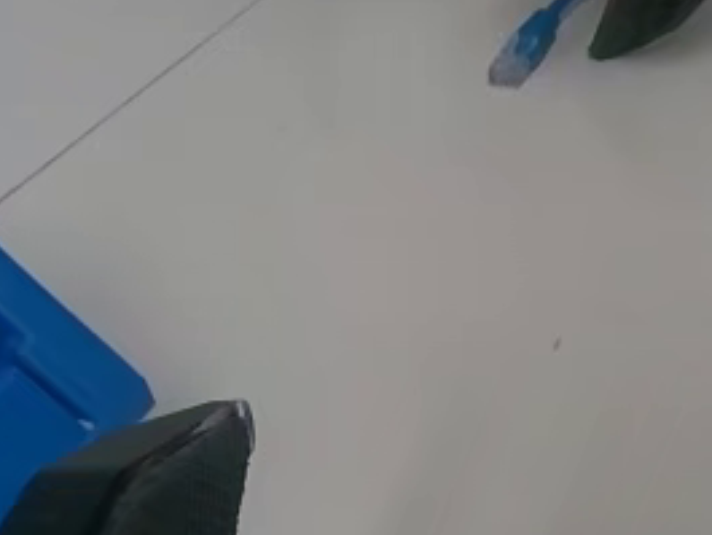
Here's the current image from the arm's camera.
Q: Does the spot at pixel column 691, row 200 or the spot at pixel column 92, row 453 sit farther from the camera?
A: That would be the spot at pixel column 691, row 200.
Q: What's the distance to the spot at pixel column 670, row 396 from the camera position?
A: I'd say 24.2 cm.
Q: Camera-to-spot at pixel column 549, row 342 range?
A: 26.3 cm.
Q: the spot at pixel column 651, row 334 further than 44 cm from cam
Answer yes or no.
A: no
